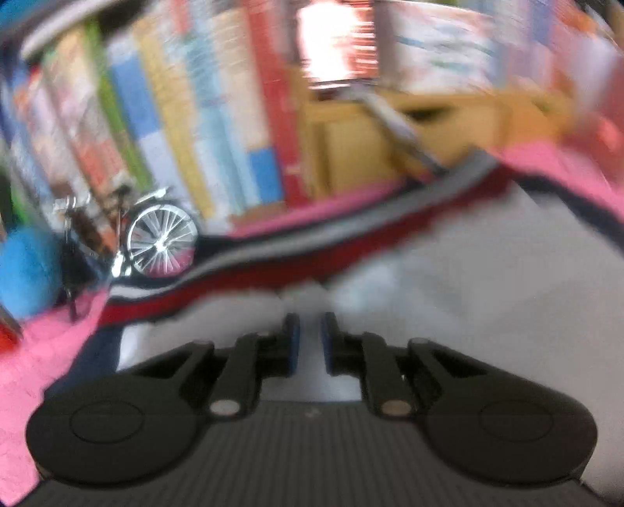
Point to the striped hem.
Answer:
[273, 268]

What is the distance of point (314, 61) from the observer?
0.22 m

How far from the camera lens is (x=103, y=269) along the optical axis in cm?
21.8

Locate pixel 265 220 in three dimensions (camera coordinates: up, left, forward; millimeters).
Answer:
(29, 43, 264)

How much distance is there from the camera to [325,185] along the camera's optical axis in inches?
10.41

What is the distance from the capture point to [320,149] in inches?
9.54

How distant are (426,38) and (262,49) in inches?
6.22

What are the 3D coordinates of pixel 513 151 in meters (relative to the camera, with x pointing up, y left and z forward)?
(0.134, -0.268, 0.305)

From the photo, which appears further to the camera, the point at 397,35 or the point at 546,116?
the point at 546,116

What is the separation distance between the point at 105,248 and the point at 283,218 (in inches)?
6.75

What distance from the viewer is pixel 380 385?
2.63 inches

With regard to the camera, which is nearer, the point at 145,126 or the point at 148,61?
the point at 148,61

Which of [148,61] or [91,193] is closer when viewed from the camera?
[148,61]

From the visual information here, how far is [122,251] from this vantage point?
212 mm

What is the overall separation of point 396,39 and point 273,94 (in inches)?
5.01

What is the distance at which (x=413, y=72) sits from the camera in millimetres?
229

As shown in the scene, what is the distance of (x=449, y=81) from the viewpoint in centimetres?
24.1

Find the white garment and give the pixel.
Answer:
(467, 280)

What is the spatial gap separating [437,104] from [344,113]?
10.9 centimetres

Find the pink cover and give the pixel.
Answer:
[39,350]
